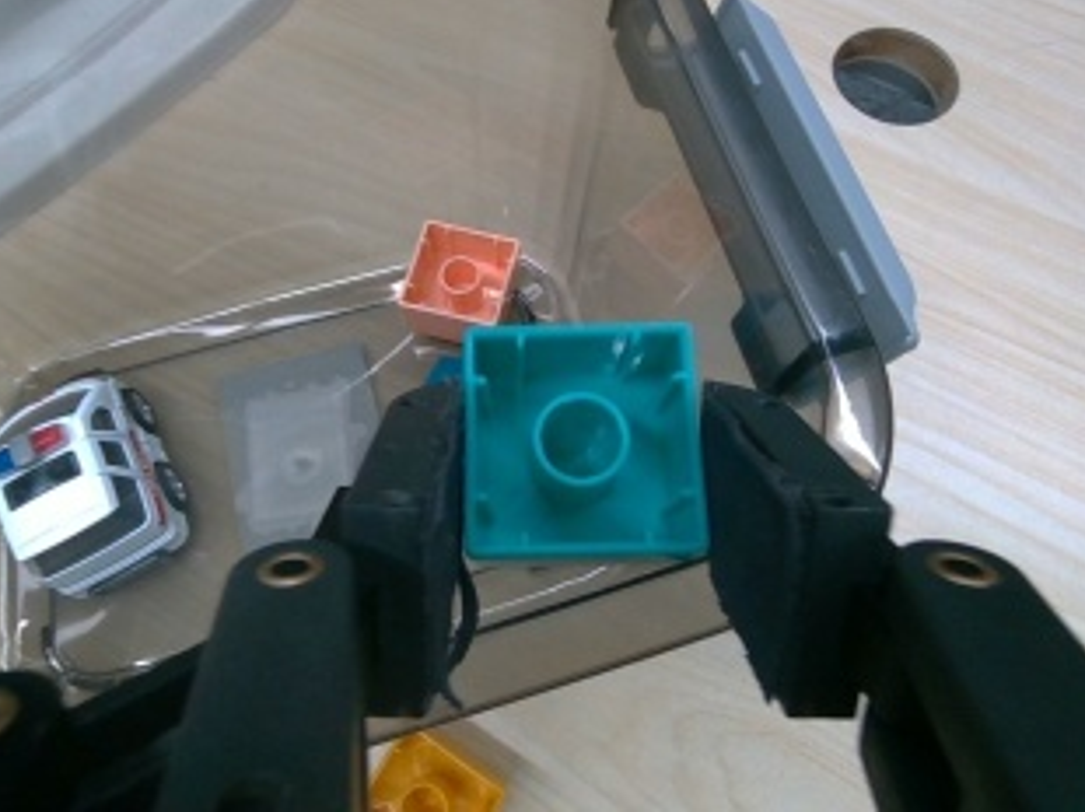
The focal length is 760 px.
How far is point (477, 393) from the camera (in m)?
0.102
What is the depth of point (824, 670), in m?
0.075
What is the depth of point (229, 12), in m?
0.314
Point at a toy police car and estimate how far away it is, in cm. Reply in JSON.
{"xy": [89, 491], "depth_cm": 20.2}
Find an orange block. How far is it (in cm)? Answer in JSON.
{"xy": [463, 264], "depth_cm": 24.2}
